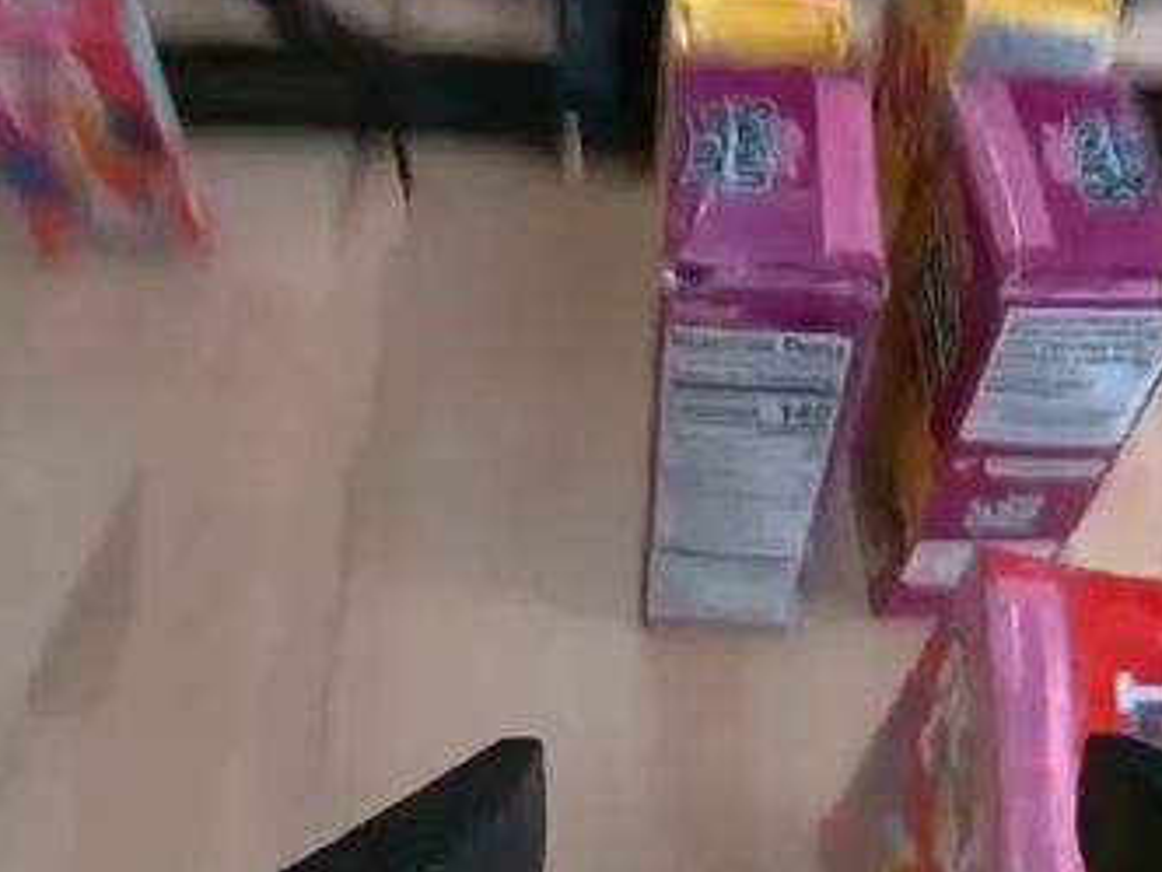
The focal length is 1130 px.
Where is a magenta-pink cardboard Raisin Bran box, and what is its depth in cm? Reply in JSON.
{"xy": [771, 302], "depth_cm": 21.1}
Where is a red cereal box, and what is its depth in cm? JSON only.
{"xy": [40, 26], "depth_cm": 47.1}
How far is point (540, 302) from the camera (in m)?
0.367
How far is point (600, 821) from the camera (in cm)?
27.2
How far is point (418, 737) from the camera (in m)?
0.281
